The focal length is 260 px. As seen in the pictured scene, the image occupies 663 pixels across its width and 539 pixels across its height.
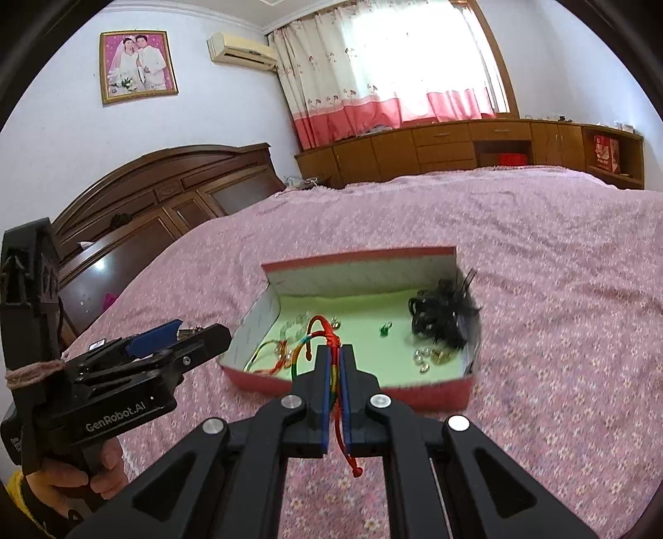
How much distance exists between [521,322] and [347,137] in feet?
7.88

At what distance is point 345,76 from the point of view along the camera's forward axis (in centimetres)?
182.2

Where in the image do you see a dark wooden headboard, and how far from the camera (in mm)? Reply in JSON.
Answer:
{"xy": [145, 199], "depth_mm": 958}

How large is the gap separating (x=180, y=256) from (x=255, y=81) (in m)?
2.00

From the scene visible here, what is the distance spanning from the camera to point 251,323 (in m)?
0.34

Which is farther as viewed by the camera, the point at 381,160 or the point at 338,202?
the point at 381,160

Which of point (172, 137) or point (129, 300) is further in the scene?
point (172, 137)

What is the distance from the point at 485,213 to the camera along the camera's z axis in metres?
0.45

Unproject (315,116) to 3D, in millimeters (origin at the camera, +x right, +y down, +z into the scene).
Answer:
(-173, -1678, 2083)

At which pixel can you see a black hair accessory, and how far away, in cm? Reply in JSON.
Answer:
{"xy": [441, 317], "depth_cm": 24.8}

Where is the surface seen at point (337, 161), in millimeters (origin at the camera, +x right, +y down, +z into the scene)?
(43, -1171, 2159)

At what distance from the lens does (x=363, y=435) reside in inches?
2.71

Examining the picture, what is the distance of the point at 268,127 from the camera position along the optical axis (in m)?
1.86

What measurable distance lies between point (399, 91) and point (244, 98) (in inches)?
56.50

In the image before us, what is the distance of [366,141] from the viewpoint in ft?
6.46

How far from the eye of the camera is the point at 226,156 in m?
1.45

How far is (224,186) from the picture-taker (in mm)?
1371

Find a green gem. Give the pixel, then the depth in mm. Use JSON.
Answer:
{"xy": [384, 330], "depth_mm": 297}

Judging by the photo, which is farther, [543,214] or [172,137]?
[172,137]

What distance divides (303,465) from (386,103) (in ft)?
8.74
